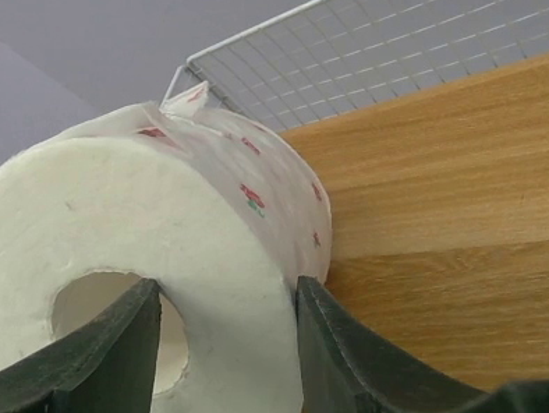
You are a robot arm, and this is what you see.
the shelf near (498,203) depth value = 22.0 cm
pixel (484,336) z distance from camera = 19.4 cm
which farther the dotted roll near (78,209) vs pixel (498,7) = Pixel (498,7)
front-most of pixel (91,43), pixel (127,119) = Pixel (127,119)
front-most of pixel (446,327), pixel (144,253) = Pixel (144,253)
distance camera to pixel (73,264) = 14.3 cm
